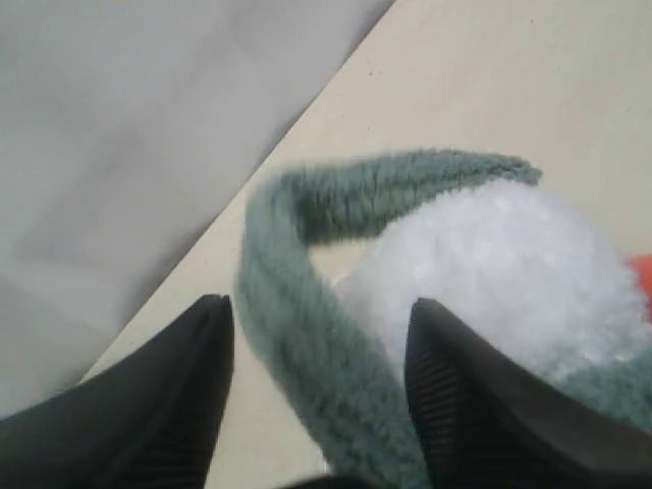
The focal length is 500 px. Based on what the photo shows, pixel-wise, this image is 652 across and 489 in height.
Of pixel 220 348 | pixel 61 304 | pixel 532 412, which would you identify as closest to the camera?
pixel 532 412

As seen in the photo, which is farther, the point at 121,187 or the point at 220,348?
the point at 121,187

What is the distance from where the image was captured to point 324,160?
46.3 cm

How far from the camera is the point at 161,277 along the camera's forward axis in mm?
468

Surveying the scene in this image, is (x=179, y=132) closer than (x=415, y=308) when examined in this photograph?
No

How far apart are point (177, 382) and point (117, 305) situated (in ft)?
1.311

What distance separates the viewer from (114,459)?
0.181ft

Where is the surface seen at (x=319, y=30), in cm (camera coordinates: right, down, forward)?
(-0.5, -18.9, 49.6)

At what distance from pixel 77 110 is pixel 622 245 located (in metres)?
0.378

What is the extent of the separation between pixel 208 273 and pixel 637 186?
334 mm

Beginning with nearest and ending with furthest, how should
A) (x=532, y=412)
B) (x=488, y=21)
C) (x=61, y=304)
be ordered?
(x=532, y=412) < (x=61, y=304) < (x=488, y=21)

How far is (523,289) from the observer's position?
12.9 cm

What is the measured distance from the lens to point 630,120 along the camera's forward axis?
35.2 centimetres

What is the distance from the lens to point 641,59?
1.233 ft

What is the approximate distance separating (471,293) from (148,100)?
341 millimetres

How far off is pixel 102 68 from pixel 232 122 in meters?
0.123

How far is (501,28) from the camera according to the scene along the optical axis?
458 millimetres

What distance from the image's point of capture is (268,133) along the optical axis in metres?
0.496

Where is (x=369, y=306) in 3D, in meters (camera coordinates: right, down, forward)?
(0.014, 0.025, 0.149)

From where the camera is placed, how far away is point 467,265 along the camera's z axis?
0.138 metres

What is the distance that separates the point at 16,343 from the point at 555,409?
42.6cm

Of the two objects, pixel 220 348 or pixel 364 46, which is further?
pixel 364 46

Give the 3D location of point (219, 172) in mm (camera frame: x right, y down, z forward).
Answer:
(-98, -46, 471)
